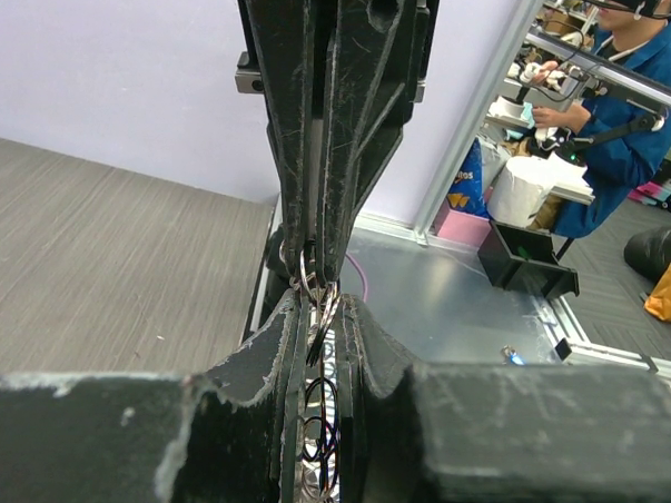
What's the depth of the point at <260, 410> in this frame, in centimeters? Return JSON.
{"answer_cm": 4.4}
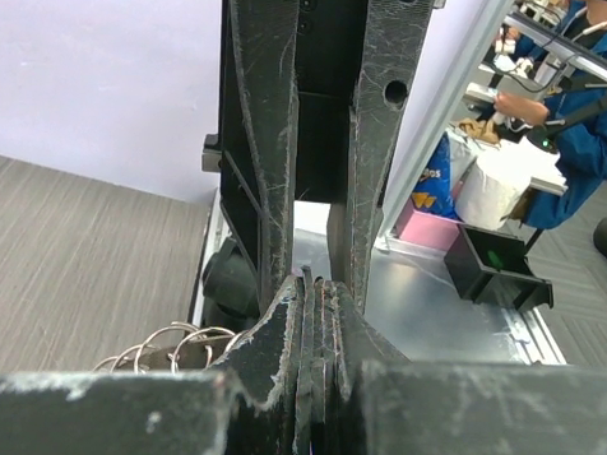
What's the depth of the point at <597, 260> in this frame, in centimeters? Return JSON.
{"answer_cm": 299.7}
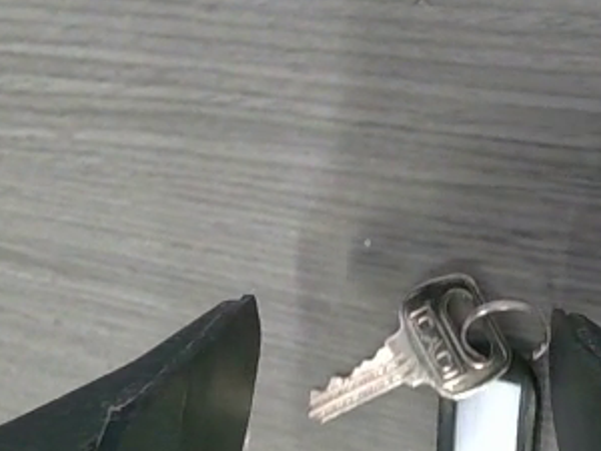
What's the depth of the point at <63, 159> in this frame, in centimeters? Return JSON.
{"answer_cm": 20.1}
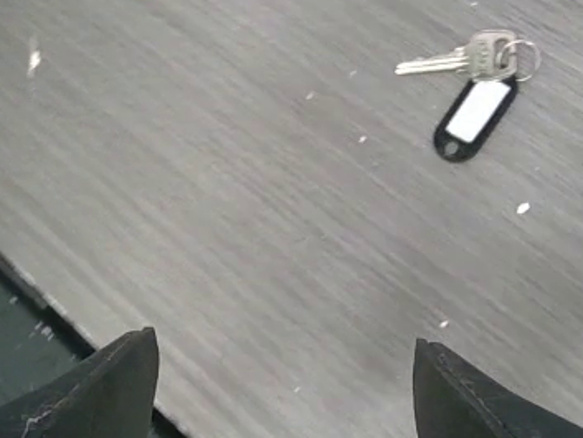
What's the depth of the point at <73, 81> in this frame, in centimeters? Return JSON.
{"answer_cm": 36.5}
